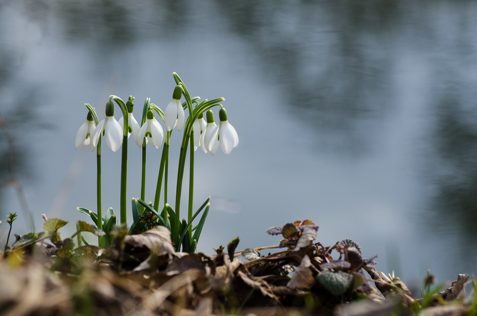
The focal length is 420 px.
Out of the narrow strap-shaped leaf at pixel 190,222 and the point at 133,250, which is closer in? Answer: The point at 133,250.
How do the green stem at pixel 180,186 and the point at 278,267 compare, which is closer to the camera? Answer: The point at 278,267.
Out of the point at 131,250 and the point at 176,120, which one is the farther away? Answer: The point at 176,120.
What is the distance between the camera and the white flower bell at pixel 108,130 in millimetres? A rough figure will do. Answer: 265 mm.
depth from camera for the white snowdrop petal at pixel 113,134
[millimetres] A rough figure will do. Answer: 265 mm.
